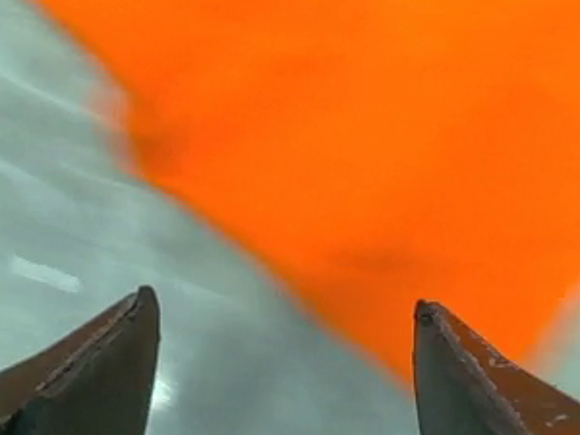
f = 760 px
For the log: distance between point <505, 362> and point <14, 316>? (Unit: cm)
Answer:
22.0
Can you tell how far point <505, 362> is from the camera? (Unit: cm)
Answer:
10.7
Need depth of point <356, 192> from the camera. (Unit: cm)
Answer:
29.7
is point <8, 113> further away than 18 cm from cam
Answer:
yes
